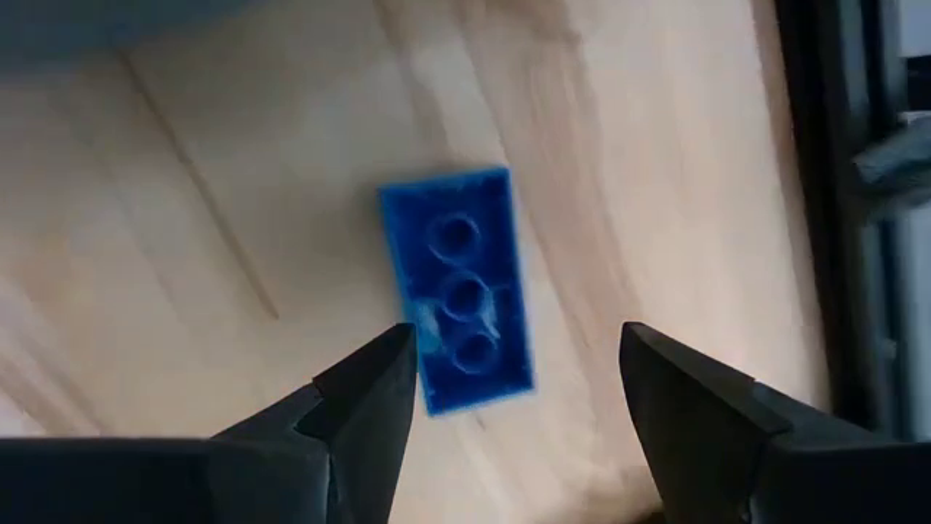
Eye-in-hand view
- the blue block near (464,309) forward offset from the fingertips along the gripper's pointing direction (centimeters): 2
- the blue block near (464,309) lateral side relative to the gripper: left
